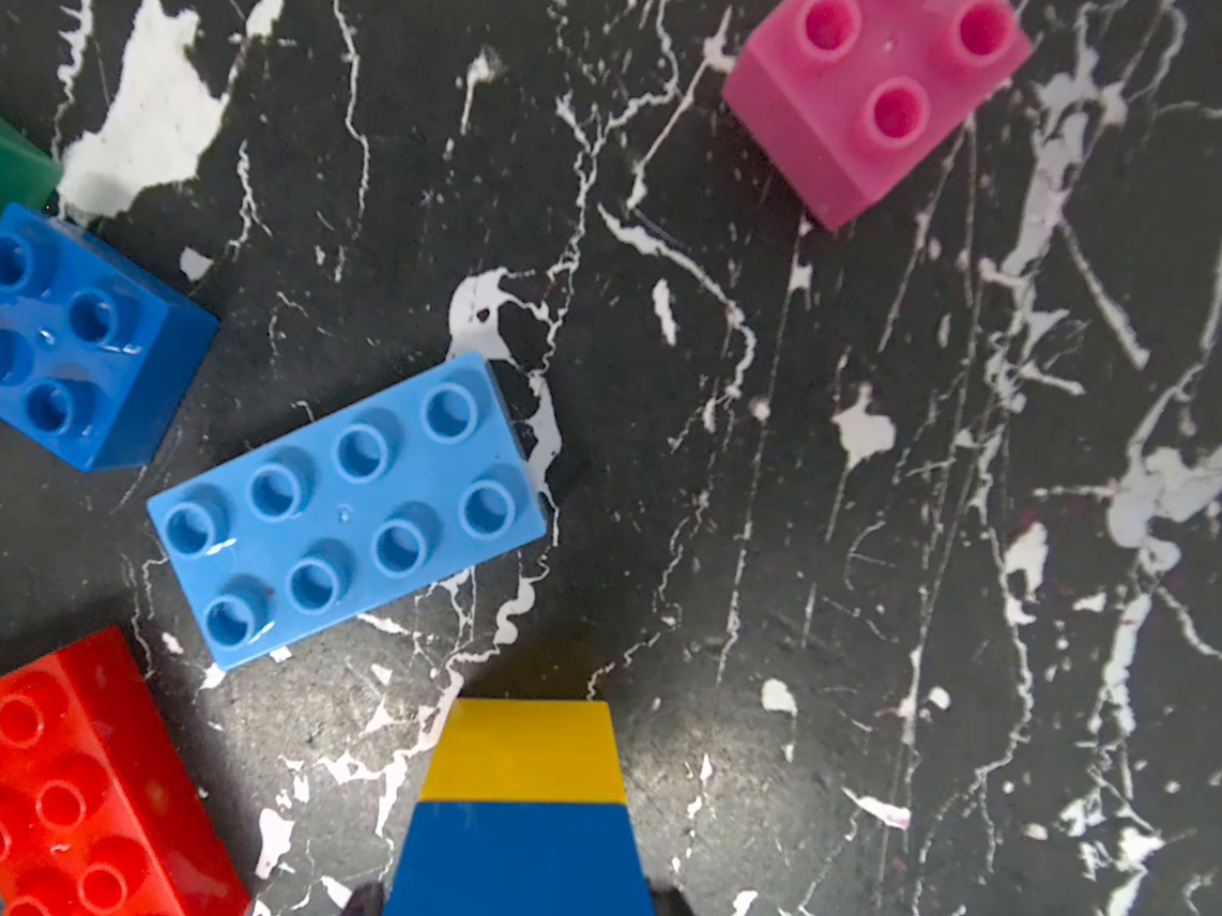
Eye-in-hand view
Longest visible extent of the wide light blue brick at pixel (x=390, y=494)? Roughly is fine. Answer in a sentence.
I'd put the wide light blue brick at pixel (x=390, y=494) at 64 mm.
